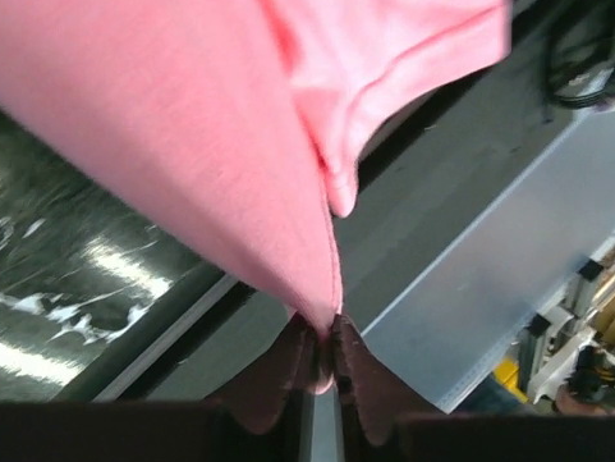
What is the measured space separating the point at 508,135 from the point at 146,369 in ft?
0.810

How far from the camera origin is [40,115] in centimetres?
12.2

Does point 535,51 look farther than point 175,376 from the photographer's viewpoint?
Yes

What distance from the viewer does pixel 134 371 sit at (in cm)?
22.8

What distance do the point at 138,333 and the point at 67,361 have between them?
0.029 m

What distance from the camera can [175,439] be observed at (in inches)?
1.27

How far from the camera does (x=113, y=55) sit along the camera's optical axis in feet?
0.364

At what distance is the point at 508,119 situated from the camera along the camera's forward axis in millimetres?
297

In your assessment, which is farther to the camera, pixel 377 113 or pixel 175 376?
pixel 175 376

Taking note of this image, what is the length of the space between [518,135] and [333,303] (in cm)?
23.4

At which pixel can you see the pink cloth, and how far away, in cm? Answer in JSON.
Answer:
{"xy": [189, 110], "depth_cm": 11.8}

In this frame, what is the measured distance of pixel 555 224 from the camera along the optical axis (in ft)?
1.590

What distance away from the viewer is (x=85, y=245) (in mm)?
173

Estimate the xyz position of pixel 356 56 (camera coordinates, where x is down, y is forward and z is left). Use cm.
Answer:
(-6.2, 18.1, -1.8)

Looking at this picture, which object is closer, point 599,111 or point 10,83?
point 10,83

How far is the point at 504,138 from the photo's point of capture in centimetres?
30.7

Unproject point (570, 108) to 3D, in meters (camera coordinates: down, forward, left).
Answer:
(-0.080, 0.319, -0.172)

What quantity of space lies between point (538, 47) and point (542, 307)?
49.7cm
